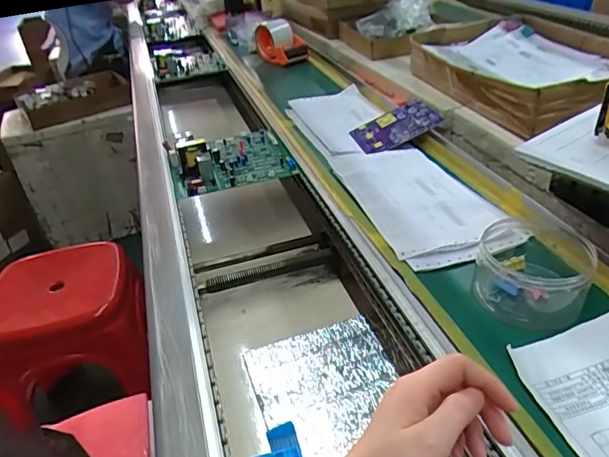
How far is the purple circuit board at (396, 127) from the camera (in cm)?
74.0
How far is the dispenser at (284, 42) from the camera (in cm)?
113.9
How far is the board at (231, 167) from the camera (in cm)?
75.3
